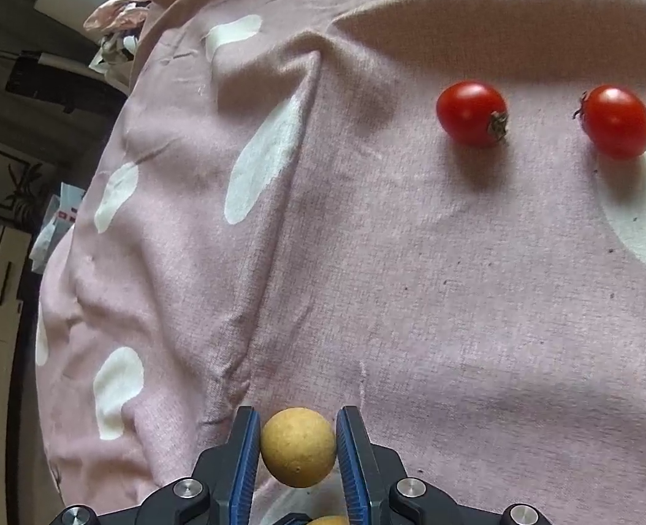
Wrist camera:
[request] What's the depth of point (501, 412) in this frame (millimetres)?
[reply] Maybe 105 mm.
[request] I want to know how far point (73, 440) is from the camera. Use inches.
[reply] Around 8.9 in.
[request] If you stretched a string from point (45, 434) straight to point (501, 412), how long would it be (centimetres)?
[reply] Best guess: 37.8 cm.
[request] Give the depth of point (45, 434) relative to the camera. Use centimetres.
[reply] Somewhere near 26.3 cm.
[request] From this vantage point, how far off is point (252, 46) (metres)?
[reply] That's 0.248 m.
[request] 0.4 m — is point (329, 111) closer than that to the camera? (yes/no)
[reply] Yes
